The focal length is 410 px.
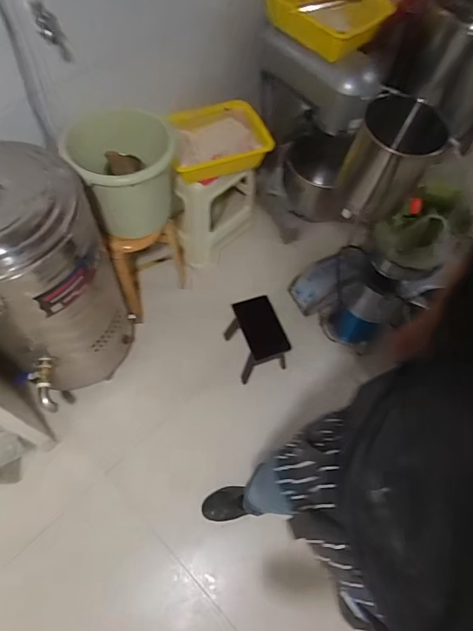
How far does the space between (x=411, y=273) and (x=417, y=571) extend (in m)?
0.945

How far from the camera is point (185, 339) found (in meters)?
1.721

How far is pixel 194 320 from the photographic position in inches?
69.73

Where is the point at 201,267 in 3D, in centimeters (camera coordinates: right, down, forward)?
(-15.5, -21.1, 178.7)

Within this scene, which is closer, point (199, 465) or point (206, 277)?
point (199, 465)

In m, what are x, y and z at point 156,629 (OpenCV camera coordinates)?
(-0.236, 0.929, 1.212)

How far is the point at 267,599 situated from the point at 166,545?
345mm

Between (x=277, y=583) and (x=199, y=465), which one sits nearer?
(x=277, y=583)

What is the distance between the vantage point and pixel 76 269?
1.021 metres

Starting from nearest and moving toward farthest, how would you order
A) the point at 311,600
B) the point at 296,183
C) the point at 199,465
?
the point at 311,600 → the point at 199,465 → the point at 296,183

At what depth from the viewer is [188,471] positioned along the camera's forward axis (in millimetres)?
1450

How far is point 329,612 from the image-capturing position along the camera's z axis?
44.74 inches

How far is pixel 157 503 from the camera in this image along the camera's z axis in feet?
4.528

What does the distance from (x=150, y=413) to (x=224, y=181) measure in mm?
937

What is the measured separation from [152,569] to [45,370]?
688 mm

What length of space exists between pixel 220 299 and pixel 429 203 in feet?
3.053

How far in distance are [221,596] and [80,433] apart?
687 millimetres

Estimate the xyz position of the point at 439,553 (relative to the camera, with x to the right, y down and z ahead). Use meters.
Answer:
(0.191, 0.224, 0.385)

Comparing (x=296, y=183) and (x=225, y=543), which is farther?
(x=296, y=183)

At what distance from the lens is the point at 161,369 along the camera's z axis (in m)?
1.640

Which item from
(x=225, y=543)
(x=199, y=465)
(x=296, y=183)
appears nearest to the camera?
(x=225, y=543)

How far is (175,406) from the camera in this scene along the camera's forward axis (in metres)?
1.538

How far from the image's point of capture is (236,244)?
1.793 metres
